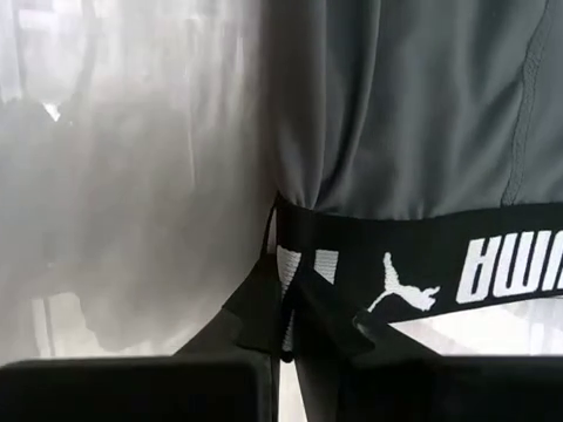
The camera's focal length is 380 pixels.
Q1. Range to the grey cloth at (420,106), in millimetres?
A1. Maybe 132 mm.

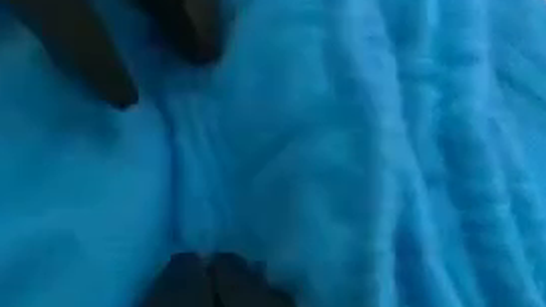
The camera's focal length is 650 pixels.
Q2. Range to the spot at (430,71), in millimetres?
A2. Maybe 134 mm.

